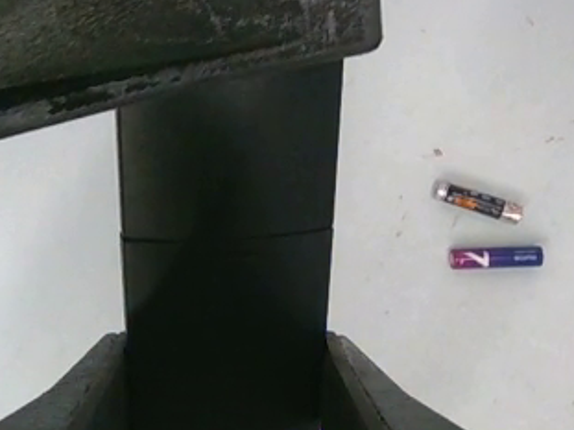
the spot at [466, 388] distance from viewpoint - 36 cm
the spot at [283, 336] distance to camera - 13 cm
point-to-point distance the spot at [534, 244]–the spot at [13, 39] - 32 cm
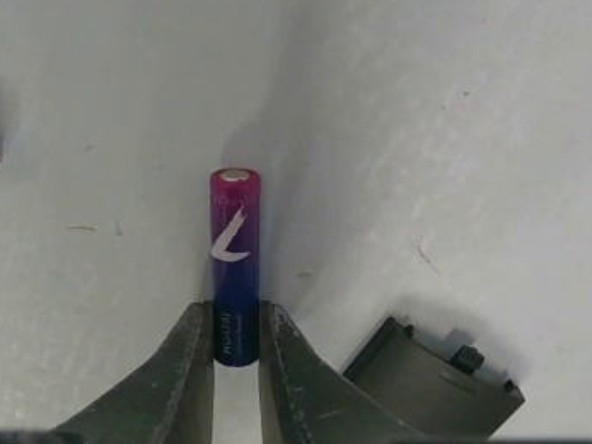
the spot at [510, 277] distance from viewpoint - 15 cm
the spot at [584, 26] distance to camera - 13 cm
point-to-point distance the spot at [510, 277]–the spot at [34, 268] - 11 cm
